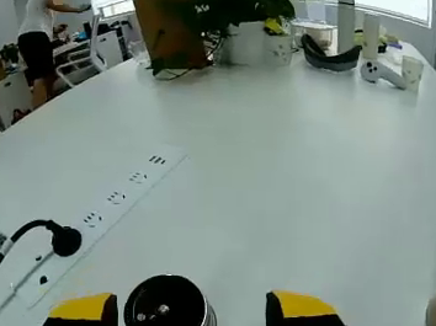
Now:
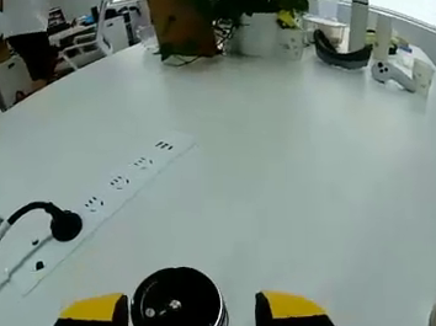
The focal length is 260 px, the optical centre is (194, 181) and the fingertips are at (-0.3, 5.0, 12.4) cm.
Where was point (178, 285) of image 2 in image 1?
[165, 292]
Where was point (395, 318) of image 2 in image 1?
[392, 314]
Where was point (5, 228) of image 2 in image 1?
[9, 245]
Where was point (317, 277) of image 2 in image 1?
[309, 279]
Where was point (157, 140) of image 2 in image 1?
[150, 155]
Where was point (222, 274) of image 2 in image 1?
[215, 281]
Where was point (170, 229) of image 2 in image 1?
[165, 240]
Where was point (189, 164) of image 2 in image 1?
[182, 175]
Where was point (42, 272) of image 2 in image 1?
[46, 286]
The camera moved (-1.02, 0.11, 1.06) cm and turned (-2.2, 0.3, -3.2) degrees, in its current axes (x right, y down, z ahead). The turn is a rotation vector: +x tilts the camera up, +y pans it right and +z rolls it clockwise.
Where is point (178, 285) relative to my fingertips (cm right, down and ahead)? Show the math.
Match in image 1: (165, 292)
Lens distortion: small
Without the rotation = (165, 292) rotated by (2.2, -0.3, 3.2) degrees = (158, 279)
Disparity in x = 158 - 178 = -20 px
Pixels from centre = 158 - 194 = -36 px
Depth = (focal length × move right - pixels from centre × move ahead) / disparity = (260 × (-1.02) - (-36) × 1.06) / (-20) = (-265.2 - (-38.16)) / (-20) = -227.04 / (-20) = 11.4 cm
Right of the camera ≈ -0.7 cm
Down from the camera ≈ 4.8 cm
Offset = (right, down, depth) - fingertips = (-0.7, 4.8, 11.4) - (-0.3, 5.0, 12.4) = (-0.4, -0.2, -1.0) cm
Between the fingers? yes
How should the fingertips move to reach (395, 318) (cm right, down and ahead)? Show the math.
Match in image 1: (392, 314)
Lens distortion: too large to triangulate
Estimated depth ≈ 14.6 cm
Right of the camera ≈ 17.1 cm
Down from the camera ≈ 11.6 cm
Offset = (right, down, depth) - fingertips = (17.1, 11.6, 14.6) - (-0.3, 5.0, 12.4) = (17.4, 6.6, 2.2) cm
Between the fingers? no
